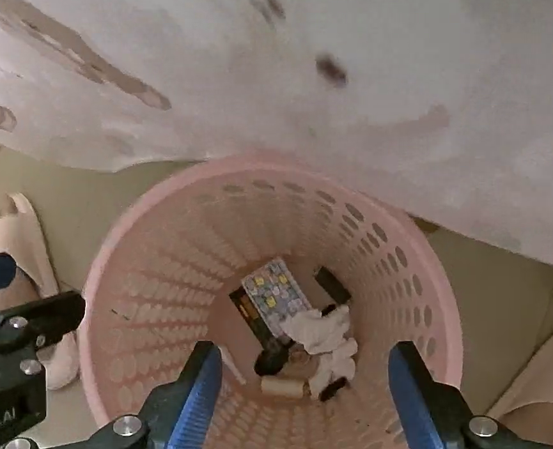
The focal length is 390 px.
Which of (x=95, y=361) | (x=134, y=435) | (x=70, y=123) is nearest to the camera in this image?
(x=134, y=435)

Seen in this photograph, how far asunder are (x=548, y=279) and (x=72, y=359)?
0.612m

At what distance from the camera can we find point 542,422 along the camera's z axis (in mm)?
304

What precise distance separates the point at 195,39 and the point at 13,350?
109mm

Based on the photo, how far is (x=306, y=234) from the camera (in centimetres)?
35.7

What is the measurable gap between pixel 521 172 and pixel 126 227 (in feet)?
0.757

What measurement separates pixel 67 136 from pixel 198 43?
0.315 metres

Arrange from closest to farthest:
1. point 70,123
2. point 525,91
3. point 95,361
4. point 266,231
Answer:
point 525,91
point 95,361
point 70,123
point 266,231

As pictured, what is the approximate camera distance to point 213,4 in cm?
5.4

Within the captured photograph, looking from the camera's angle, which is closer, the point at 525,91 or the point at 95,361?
the point at 525,91

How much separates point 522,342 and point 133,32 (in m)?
0.490

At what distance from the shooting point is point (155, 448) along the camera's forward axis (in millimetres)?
71

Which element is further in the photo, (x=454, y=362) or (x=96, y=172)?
(x=96, y=172)

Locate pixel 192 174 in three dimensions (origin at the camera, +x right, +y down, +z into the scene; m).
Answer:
(-0.053, -0.032, 0.243)

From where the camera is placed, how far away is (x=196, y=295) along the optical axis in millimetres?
379

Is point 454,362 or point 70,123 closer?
point 454,362

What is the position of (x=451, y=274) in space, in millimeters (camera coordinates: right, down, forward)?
(200, 56, 415)

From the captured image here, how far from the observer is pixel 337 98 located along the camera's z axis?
0.068m

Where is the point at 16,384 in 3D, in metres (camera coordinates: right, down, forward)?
(-0.074, 0.043, 0.086)

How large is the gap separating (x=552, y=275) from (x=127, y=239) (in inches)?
18.40

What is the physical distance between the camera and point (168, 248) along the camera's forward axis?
0.292 meters

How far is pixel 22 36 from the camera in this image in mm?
101

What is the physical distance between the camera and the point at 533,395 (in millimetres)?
336
